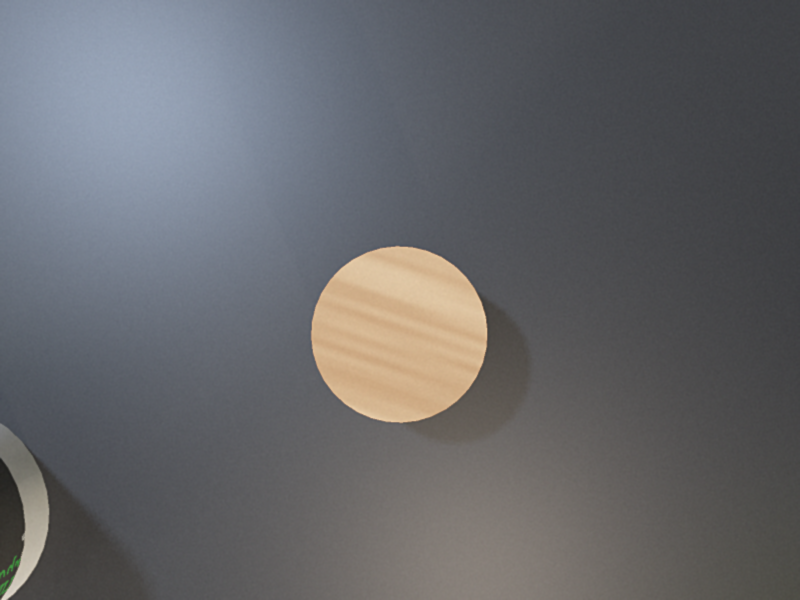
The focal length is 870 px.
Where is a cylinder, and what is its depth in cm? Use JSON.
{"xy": [399, 334], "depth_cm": 19.6}
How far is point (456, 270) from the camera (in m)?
0.196
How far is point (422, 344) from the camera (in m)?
0.196
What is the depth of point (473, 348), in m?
0.196
